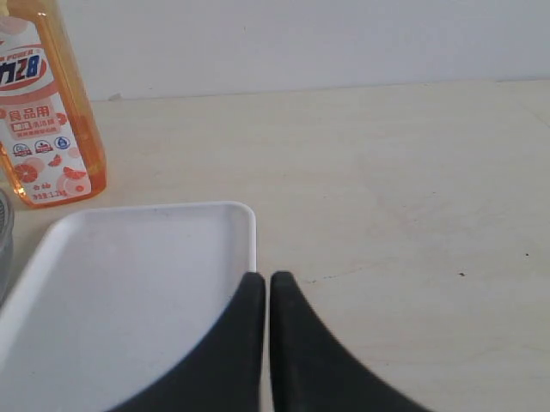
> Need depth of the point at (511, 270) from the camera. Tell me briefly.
That's 0.352 m.
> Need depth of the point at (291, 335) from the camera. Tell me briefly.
That's 0.083 m.
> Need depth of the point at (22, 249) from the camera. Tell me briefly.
That's 0.400 m.
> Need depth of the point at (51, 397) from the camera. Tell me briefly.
That's 0.281 m.
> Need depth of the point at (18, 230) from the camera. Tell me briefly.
That's 0.422 m.
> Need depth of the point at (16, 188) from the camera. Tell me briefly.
That's 0.423 m.
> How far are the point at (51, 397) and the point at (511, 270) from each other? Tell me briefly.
Somewhere around 0.356 m.
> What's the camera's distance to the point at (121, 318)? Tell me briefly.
The point at (121, 318) sits about 0.330 m away.
